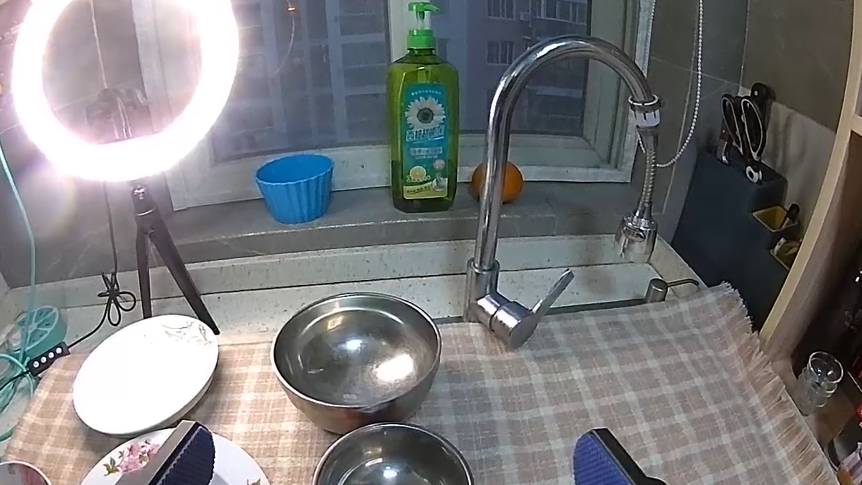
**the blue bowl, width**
9.7 centimeters

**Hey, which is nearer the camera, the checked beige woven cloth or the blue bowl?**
the checked beige woven cloth

